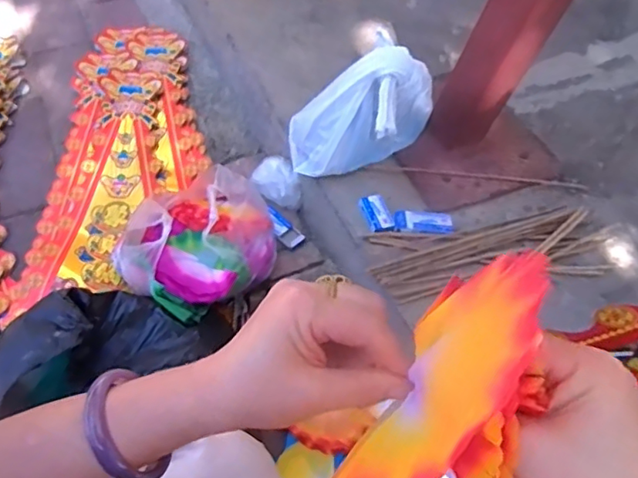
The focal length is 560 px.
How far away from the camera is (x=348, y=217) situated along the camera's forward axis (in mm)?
963

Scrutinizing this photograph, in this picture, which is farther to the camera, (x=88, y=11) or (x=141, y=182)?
(x=88, y=11)

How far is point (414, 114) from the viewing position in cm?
104.3

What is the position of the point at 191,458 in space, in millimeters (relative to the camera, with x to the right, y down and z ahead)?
(-107, 184, 450)

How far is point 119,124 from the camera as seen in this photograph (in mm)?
1120

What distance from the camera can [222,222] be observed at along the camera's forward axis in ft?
2.889

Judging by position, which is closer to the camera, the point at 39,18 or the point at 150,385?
the point at 150,385

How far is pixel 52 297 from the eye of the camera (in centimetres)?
69.6

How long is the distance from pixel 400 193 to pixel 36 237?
2.163 feet

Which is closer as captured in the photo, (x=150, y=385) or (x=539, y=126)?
(x=150, y=385)

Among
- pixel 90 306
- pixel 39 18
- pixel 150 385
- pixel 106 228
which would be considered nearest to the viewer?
pixel 150 385

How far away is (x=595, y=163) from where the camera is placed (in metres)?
1.146

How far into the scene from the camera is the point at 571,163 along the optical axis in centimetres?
113.6

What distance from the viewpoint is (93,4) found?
1335 millimetres

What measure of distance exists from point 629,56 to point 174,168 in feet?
3.211

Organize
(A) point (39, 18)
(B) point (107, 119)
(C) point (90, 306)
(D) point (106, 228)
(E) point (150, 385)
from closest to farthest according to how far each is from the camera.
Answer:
(E) point (150, 385)
(C) point (90, 306)
(D) point (106, 228)
(B) point (107, 119)
(A) point (39, 18)

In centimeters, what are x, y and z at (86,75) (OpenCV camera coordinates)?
(-51.6, -36.4, 118.8)

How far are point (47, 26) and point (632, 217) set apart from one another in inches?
50.05

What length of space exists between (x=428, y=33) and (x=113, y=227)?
79.1cm

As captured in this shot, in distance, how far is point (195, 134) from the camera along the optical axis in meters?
1.151

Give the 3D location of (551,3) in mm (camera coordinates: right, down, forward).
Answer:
(308, -320, 852)

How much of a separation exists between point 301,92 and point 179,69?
307 millimetres

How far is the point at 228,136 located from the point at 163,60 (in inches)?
9.76
